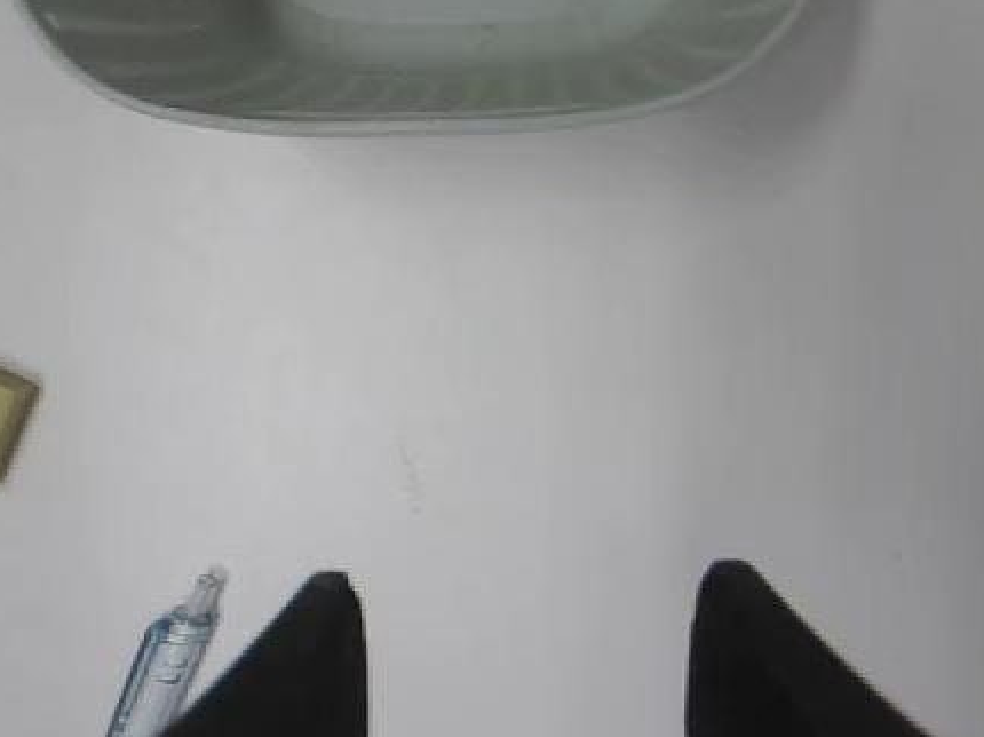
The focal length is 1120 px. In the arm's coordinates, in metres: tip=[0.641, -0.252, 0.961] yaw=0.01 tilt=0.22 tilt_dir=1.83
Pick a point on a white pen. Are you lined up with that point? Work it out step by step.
White pen: at (172, 648)
Going straight down, the gripper lands at: (554, 373)
Error right in the image ≈ -0.104 m
Error up in the image ≈ -0.075 m
Image right, in the arm's axes = (cos(yaw), sin(yaw)) = (cos(0.01), sin(0.01)) = (1.000, 0.010)
Image up, in the arm's axes = (-sin(yaw), cos(yaw)) = (-0.010, 1.000)
Move = error right * image right + error up * image up = -0.104 * (1.000, 0.010) + (-0.075) * (-0.010, 1.000) = (-0.103, -0.076) m
Goal = tip + move = (0.641, -0.252) + (-0.103, -0.076) = (0.538, -0.328) m
Length of the move = sqrt((-0.103)^2 + (-0.076)^2) = 0.128 m
Lined up (within 0.02 m)? 0.128 >= 0.02, so no
